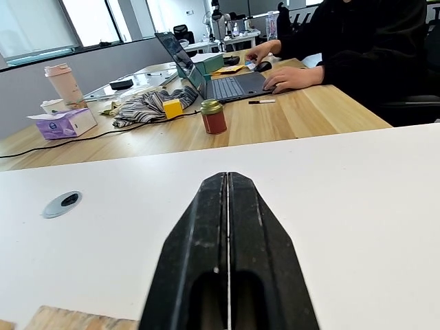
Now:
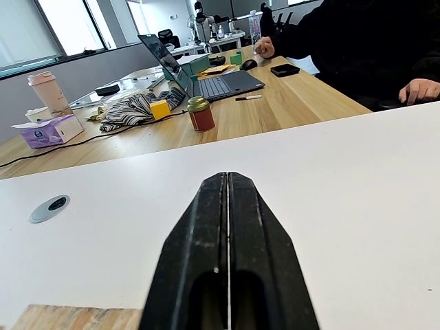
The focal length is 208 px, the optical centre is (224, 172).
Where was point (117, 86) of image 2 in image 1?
[131, 81]
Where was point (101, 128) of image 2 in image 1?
[114, 124]
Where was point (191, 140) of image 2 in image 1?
[202, 142]
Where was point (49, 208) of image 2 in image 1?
[62, 204]
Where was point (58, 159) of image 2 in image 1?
[71, 153]
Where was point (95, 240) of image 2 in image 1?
[105, 240]
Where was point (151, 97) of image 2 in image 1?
[164, 95]
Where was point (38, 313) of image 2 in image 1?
[50, 316]
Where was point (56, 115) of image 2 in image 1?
[71, 107]
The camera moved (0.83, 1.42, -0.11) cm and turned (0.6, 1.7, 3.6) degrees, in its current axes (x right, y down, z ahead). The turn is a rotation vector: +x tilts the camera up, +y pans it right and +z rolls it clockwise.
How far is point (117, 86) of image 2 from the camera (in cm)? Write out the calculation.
Same point in image 1: (131, 81)
Lens distortion: small
With the camera's turn undone = (131, 81) rotated by (-0.6, -1.7, -3.6) degrees = (118, 89)
Disparity in y = 89 - 86 = 3 px, too small to triangulate
Estimated depth: about 113.4 cm
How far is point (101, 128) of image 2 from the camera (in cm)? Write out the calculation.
Same point in image 1: (114, 124)
Lens distortion: small
With the camera's turn undone = (114, 124) rotated by (-0.6, -1.7, -3.6) degrees = (103, 133)
Disparity in y = 133 - 128 = 5 px, too small to triangulate
Estimated depth: about 64.4 cm
